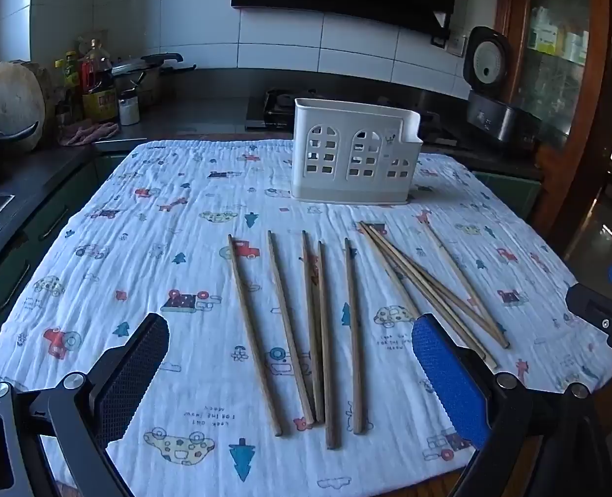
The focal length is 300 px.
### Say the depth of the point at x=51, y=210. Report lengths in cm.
Depth: 50 centimetres.

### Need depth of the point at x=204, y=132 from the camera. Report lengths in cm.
Somewhere near 71 centimetres.

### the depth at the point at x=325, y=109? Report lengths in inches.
It's about 14 inches away.

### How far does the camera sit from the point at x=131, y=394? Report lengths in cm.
About 7 centimetres.

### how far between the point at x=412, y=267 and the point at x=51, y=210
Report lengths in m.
It comes to 0.72 metres.

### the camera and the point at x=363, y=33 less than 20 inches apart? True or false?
False

